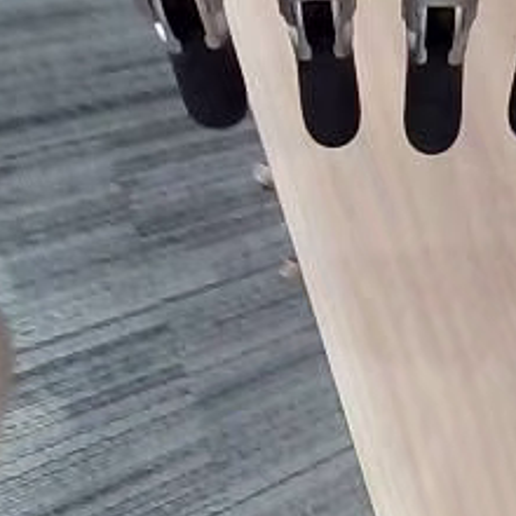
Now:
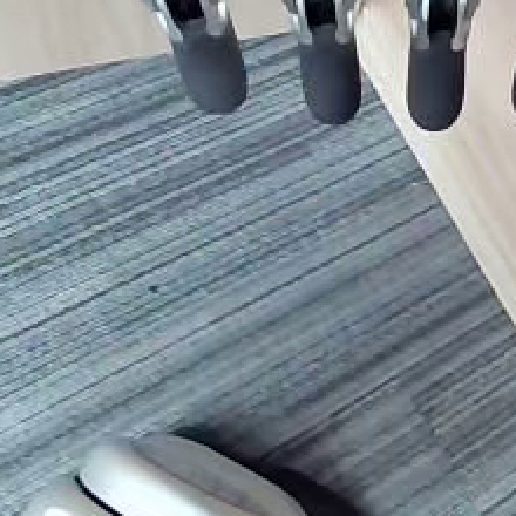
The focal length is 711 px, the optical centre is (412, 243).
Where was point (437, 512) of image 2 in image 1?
[112, 288]
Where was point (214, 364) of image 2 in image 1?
out of view
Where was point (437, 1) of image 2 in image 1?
on the gripper
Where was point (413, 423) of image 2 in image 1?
[107, 191]
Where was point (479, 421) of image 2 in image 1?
[186, 207]
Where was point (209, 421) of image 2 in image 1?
out of view
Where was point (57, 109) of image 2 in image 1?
out of view
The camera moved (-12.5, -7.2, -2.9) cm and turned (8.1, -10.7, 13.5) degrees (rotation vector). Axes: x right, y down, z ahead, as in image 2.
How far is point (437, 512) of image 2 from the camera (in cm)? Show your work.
Match in image 1: (112, 288)
Lens distortion: small
With the camera's turn undone = (112, 288) rotated by (-8.1, 10.7, -13.5) degrees = (282, 436)
Parallax in x = 282 - 437 = -155 px
Pixels from centre = 282 - 412 = -130 px
Depth = (focal length * move right - pixels from centre * move ahead) / parallax = (711 * (-12.5) - (-130) * (-2.9)) / (-155) = (-8887.5 - 377) / (-155) = -9264.5 / (-155) = 59.8 cm
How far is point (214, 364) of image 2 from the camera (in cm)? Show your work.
Match in image 1: out of view, so can't triangulate
Depth by eye ~ 58.1 cm
